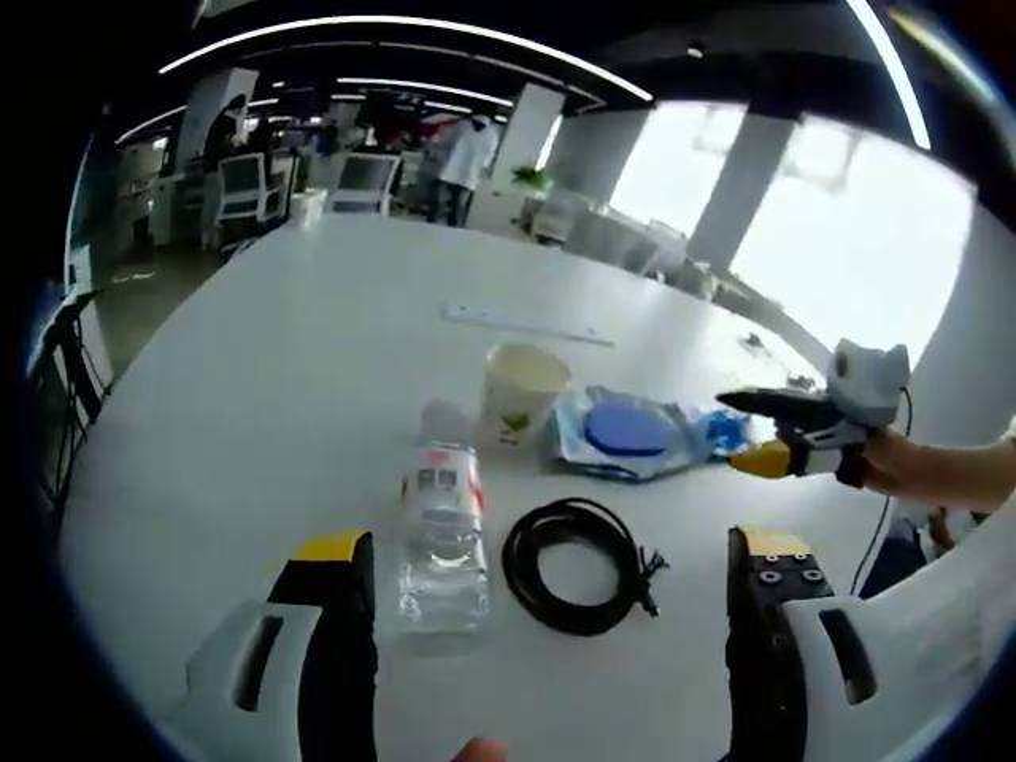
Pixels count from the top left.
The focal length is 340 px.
What is the maximum extent of the paper cup at (521, 394)? Answer in a sentence.
Answer: Tip to tip, the paper cup at (521, 394) measures about 89 mm.
Across, is the paper cup at (521, 394) bigger than 30 mm? True or false?
Answer: True.
How far does the white table at (270, 399) lie from the point of view of this shot? Answer in a sentence.
Answer: The white table at (270, 399) lies at roughly 243 mm from the camera.
Who's farther from the camera here, the long white power strip at (526, 324) or the paper cup at (521, 394)? Answer in a sentence.
Answer: Looking at the long white power strip at (526, 324) and the paper cup at (521, 394), the one further back is the long white power strip.
